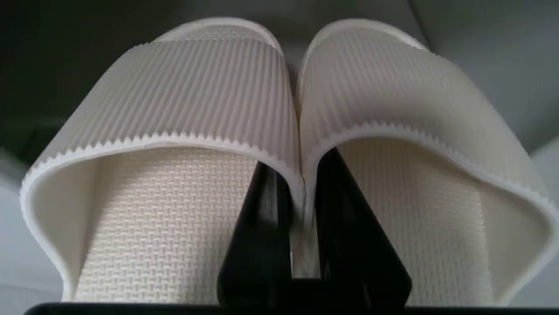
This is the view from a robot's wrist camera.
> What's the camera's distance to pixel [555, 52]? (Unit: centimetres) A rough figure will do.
~30 cm.
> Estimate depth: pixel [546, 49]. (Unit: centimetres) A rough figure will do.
~31 cm.
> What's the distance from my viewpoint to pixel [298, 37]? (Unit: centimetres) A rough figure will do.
~37 cm.
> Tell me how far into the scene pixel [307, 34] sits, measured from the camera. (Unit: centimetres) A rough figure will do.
~37 cm.
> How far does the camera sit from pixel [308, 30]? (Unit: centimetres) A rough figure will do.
~36 cm.
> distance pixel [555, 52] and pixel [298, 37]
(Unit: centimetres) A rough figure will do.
~28 cm.
